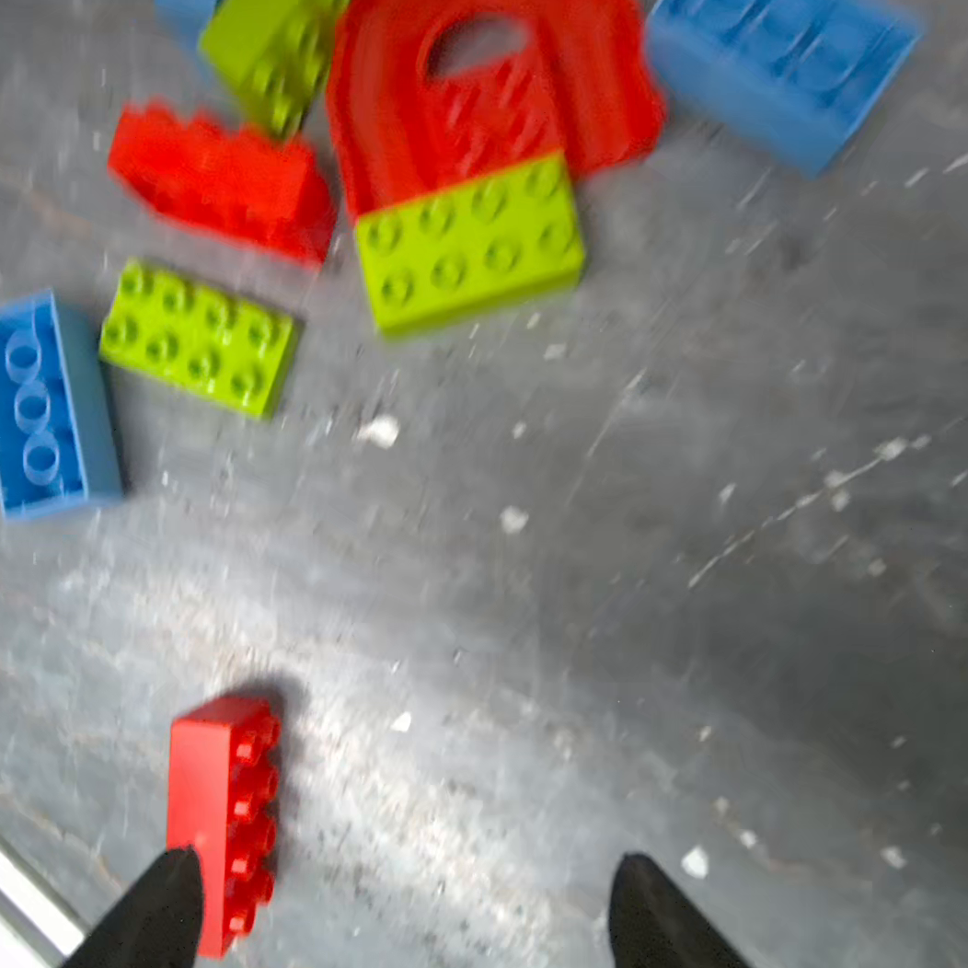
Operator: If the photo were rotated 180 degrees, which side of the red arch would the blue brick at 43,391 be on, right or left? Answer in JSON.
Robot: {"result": "right"}
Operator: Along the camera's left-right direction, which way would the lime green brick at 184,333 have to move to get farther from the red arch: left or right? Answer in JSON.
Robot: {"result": "left"}
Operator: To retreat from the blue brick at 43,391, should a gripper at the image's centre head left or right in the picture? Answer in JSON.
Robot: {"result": "right"}
